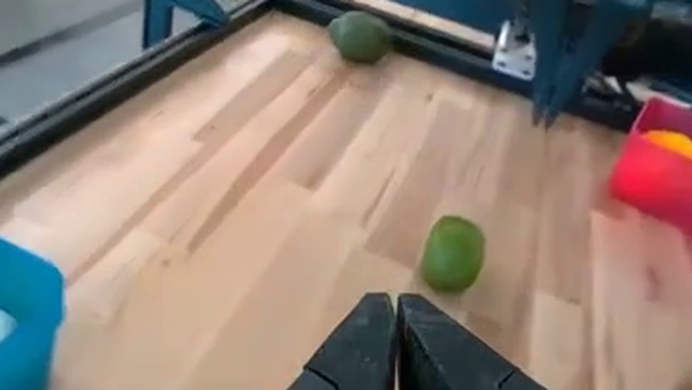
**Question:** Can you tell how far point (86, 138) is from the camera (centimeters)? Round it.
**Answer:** Approximately 45 centimeters.

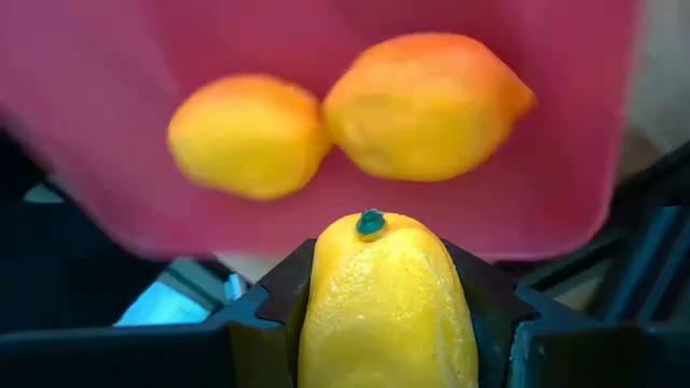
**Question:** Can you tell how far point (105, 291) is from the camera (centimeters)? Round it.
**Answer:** Approximately 62 centimeters.

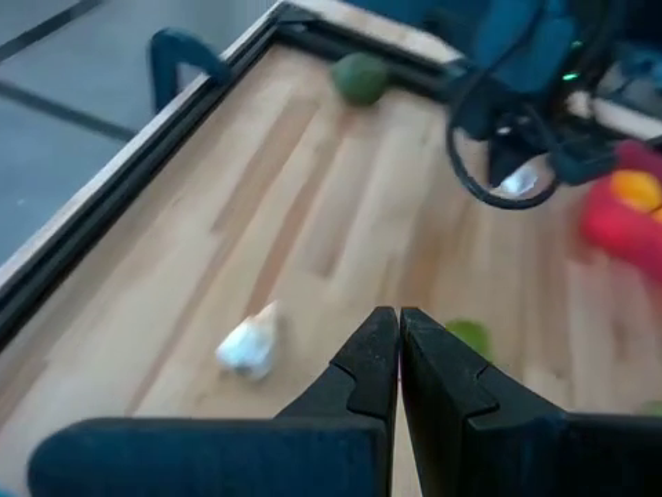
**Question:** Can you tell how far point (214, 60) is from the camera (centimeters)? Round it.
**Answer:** Approximately 48 centimeters.

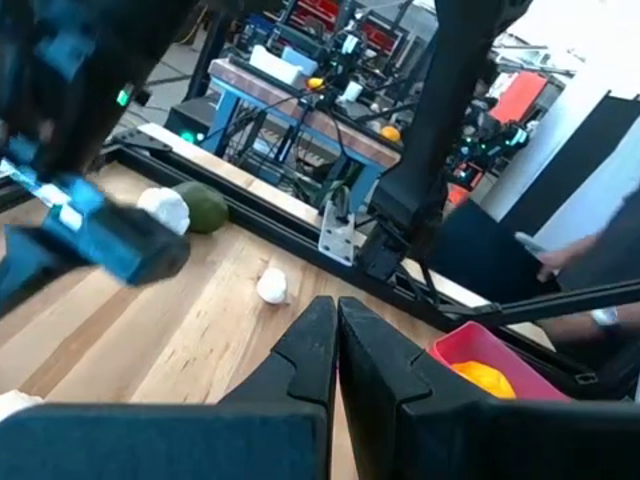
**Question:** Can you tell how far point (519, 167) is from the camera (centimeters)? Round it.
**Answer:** Approximately 416 centimeters.

